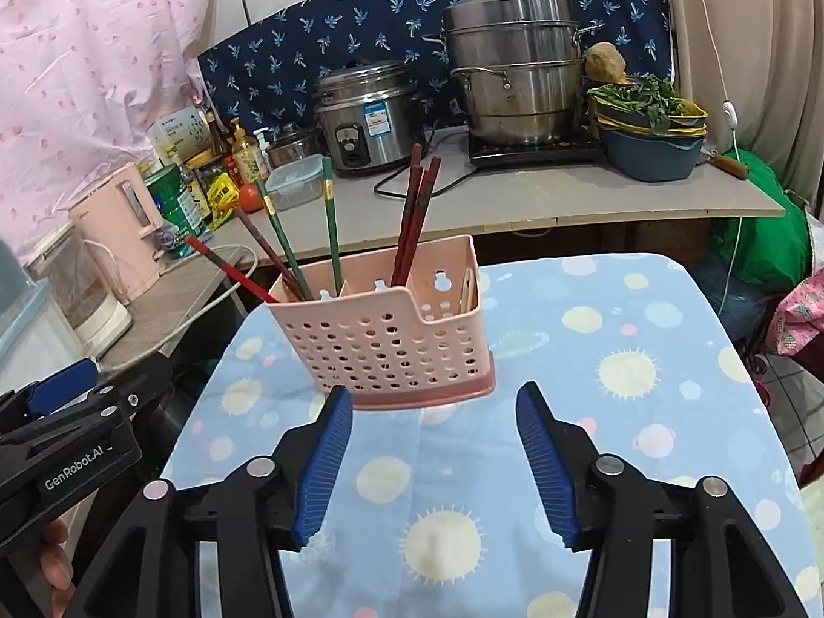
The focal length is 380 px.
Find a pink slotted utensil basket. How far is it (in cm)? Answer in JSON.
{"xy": [399, 348], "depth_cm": 32.3}
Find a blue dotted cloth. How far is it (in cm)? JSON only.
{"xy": [436, 570], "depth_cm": 23.6}
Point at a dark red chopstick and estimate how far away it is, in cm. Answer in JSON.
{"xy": [241, 278], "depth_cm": 28.6}
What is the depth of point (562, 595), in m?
0.198
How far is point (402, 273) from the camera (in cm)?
32.5
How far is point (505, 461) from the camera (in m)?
0.299
